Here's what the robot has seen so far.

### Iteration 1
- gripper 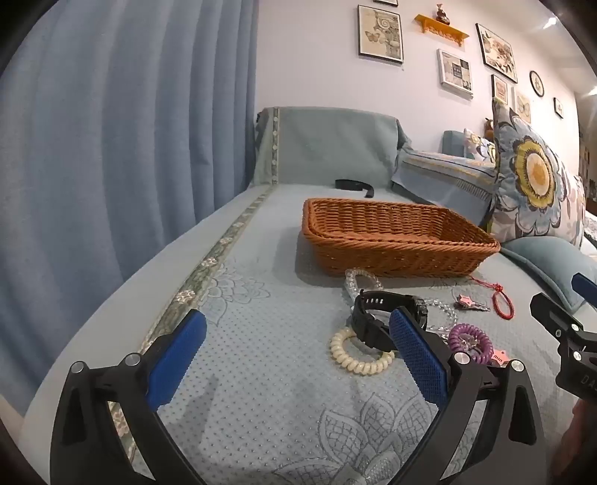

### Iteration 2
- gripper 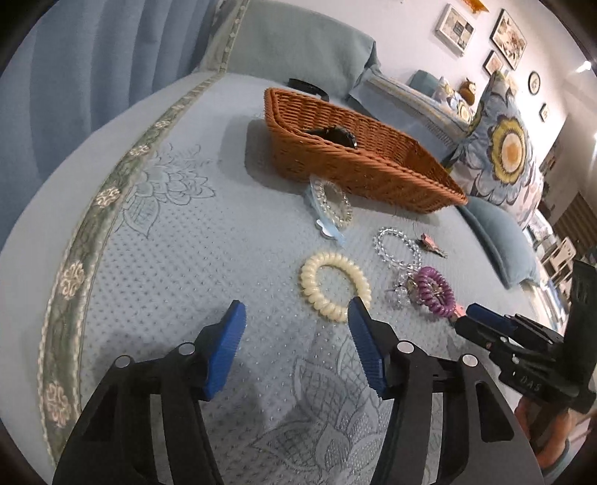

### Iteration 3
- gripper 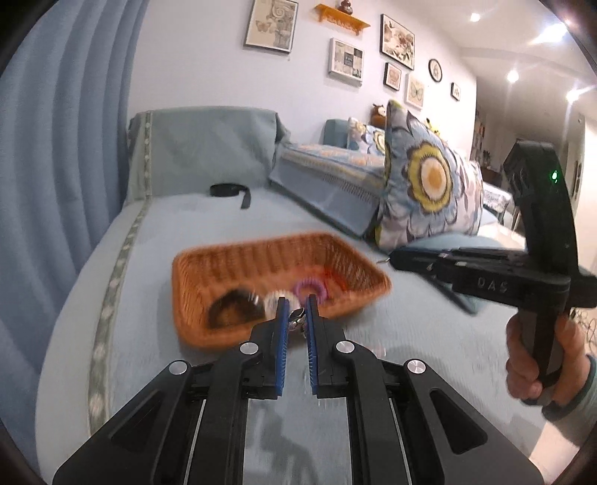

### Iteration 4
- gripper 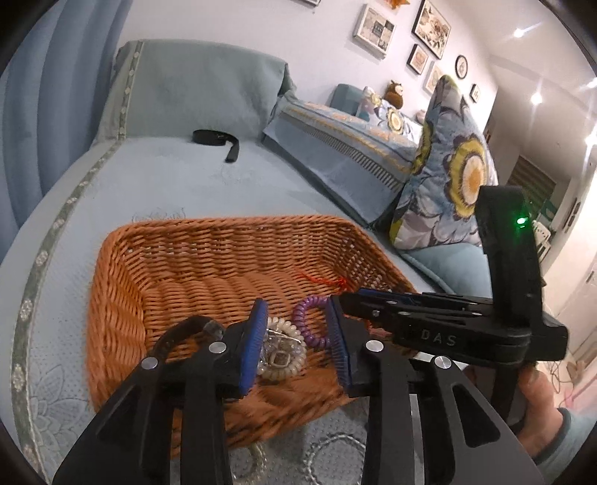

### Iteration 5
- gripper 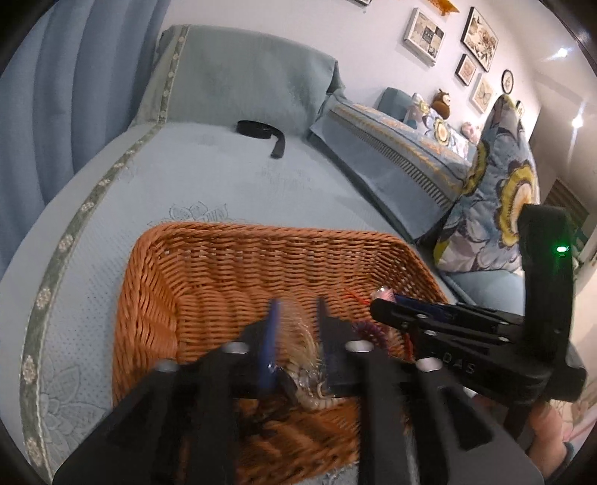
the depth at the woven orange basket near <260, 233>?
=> Around 0.200 meters.
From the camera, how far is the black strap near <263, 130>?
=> Looks like 0.759 meters.
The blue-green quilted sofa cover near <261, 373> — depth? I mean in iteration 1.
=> It's 0.156 meters away.
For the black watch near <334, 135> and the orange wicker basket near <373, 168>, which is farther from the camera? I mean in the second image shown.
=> It's the black watch.
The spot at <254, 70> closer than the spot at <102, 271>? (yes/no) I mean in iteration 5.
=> No.
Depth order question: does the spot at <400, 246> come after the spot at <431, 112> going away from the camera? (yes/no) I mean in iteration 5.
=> No.
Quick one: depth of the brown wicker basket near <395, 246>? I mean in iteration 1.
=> I'd estimate 0.230 meters.
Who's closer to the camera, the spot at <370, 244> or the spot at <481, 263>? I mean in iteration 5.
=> The spot at <370, 244> is closer to the camera.
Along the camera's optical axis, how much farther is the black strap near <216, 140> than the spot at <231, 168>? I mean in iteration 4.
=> The gap is 0.206 meters.
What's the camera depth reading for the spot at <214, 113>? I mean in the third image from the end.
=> The depth is 0.958 meters.
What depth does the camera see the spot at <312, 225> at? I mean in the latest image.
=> It's about 0.363 meters away.
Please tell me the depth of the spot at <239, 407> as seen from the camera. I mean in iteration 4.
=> Estimated at 0.108 meters.
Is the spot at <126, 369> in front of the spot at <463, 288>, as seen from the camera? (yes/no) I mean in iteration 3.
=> No.
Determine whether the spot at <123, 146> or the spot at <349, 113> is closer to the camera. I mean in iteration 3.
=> The spot at <123, 146> is nearer the lens.
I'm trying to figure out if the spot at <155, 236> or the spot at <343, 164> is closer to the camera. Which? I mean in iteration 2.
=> The spot at <155, 236> is nearer the lens.
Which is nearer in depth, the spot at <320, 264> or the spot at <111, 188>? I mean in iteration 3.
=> I'd say the spot at <320, 264>.
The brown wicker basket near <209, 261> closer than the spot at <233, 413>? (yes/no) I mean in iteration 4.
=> No.
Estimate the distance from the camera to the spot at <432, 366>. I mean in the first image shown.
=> That's 0.062 meters.
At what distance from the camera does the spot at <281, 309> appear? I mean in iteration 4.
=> I'd say 0.214 meters.
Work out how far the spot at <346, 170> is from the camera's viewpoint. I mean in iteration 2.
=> That's 0.215 meters.
